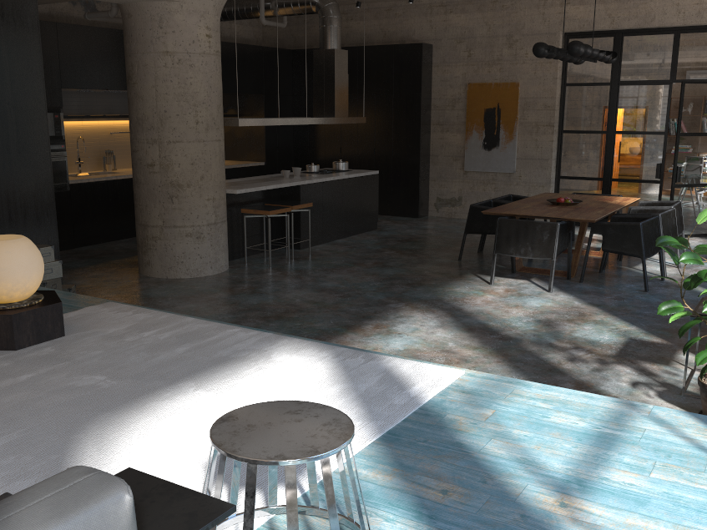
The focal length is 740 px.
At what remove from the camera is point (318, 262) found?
9.46 metres

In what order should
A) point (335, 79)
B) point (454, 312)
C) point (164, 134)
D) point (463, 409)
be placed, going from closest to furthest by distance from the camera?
point (463, 409) < point (454, 312) < point (164, 134) < point (335, 79)

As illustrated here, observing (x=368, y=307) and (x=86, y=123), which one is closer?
(x=368, y=307)

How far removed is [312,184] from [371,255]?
1369mm

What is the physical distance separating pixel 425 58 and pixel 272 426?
11435 mm

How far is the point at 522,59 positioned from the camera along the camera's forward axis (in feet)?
40.4

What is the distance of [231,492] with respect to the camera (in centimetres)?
255

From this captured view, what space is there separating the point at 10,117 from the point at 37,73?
495 mm

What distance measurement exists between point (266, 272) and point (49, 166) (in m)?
2.85

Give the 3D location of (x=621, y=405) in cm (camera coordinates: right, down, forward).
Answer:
(135, 71, 372)

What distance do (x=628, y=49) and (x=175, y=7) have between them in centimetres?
725

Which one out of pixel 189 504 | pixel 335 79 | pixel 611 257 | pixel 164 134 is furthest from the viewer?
pixel 335 79

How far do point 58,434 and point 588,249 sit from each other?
6.38 m

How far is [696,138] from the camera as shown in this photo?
1109 centimetres

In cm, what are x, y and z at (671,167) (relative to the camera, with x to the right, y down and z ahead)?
(732, -225, 1717)

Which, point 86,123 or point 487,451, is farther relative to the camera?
point 86,123

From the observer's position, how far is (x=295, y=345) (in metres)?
4.62

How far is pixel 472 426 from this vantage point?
3.46 m

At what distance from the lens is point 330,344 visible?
4674 mm

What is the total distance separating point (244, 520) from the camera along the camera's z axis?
6.91 feet

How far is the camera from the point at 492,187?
42.5ft

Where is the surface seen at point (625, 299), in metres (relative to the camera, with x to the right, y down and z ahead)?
(2.81, 0.35, 7.65)

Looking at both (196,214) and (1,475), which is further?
(196,214)
